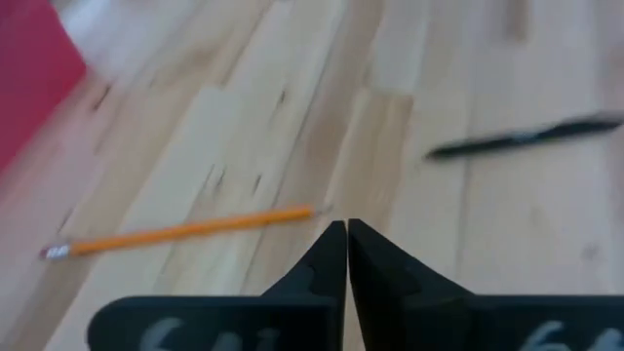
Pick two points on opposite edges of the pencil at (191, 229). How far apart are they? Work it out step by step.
Actual size: about 18.3 cm
Endpoints: (40, 254), (315, 210)
Apparent size = sqrt((315 - 40)^2 + (254 - 210)^2) = 278 px
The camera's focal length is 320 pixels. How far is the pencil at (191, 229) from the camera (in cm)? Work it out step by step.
Depth = focal length * actual size / apparent size = 320 * 18.3 / 278 = 21.1 cm
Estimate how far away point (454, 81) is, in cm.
25.6
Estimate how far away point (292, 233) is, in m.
0.203
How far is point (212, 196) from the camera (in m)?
0.219
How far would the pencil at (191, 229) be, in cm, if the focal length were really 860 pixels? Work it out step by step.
Depth = focal length * actual size / apparent size = 860 * 18.3 / 278 = 56.6 cm
